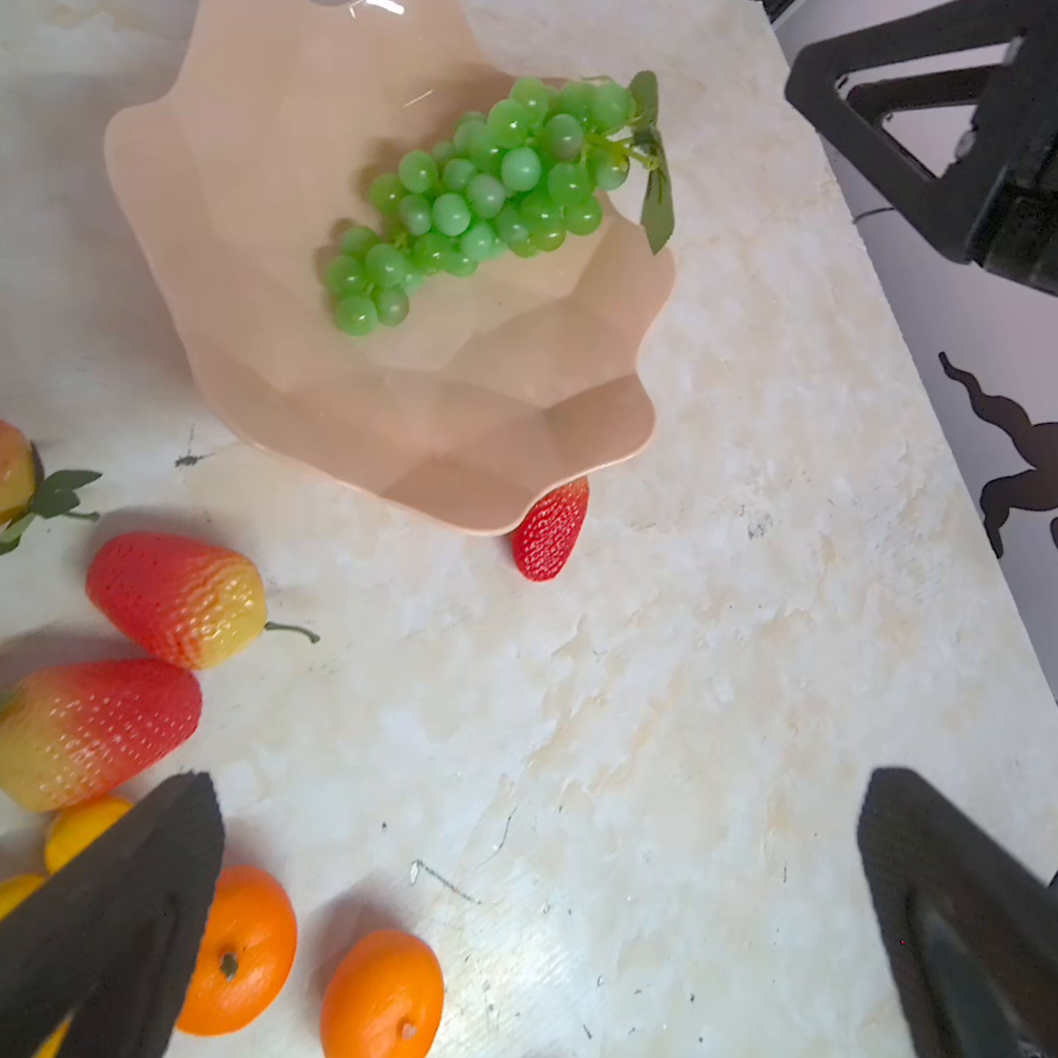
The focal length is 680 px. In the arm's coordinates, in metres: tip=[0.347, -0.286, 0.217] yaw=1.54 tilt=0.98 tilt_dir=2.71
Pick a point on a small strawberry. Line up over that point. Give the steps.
Small strawberry: pixel (180, 592)
Where the gripper would land: (259, 768)
Gap right in the picture ≈ -0.039 m
Gap up in the picture ≈ 0.053 m
Picture right, in the arm's axes = (cos(yaw), sin(yaw)) = (cos(1.54), sin(1.54)) = (0.031, 1.000)
Picture up, in the arm's axes = (-sin(yaw), cos(yaw)) = (-1.000, 0.031)
Move = gap right × picture right + gap up × picture up = -0.039 × (0.031, 1.000) + 0.053 × (-1.000, 0.031) = (-0.054, -0.037) m
Goal = tip + move = (0.347, -0.286) + (-0.054, -0.037) = (0.293, -0.323) m
Length of the move = √((-0.054)² + (-0.037)²) = 0.065 m
Lined up before the move (within 0.02 m)? 0.065 ≥ 0.02, so no
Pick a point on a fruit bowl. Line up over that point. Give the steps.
Fruit bowl: pixel (453, 414)
Where the gripper would land: (259, 768)
Gap right in the picture ≈ 0.065 m
Gap up in the picture ≈ 0.143 m
Picture right, in the arm's axes = (cos(yaw), sin(yaw)) = (cos(1.54), sin(1.54)) = (0.031, 1.000)
Picture up, in the arm's axes = (-sin(yaw), cos(yaw)) = (-1.000, 0.031)
Move = gap right × picture right + gap up × picture up = 0.065 × (0.031, 1.000) + 0.143 × (-1.000, 0.031) = (-0.141, 0.069) m
Goal = tip + move = (0.347, -0.286) + (-0.141, 0.069) = (0.206, -0.217) m
Length of the move = √((-0.141)² + 0.069²) = 0.157 m
Lined up before the move (within 0.02 m)? 0.157 ≥ 0.02, so no
